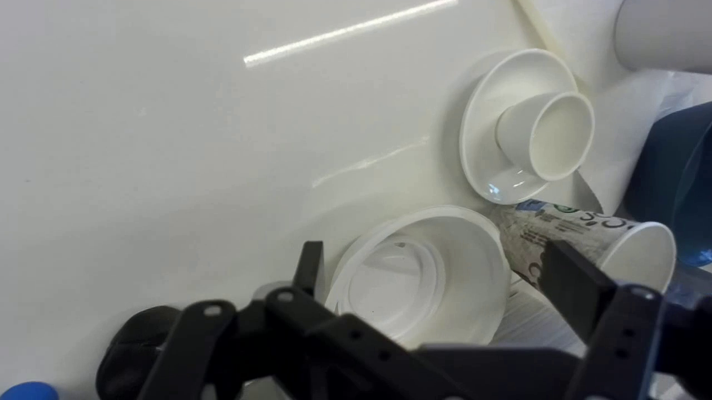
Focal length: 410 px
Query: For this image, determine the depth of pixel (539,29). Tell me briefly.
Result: About 30.9 cm.
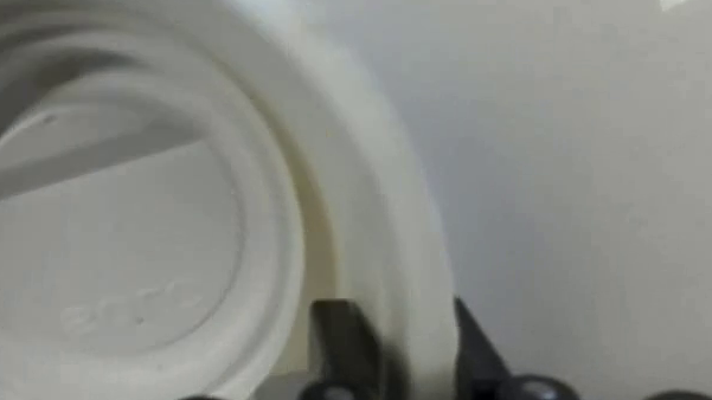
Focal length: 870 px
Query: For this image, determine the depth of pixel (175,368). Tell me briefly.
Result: About 19.1 cm.
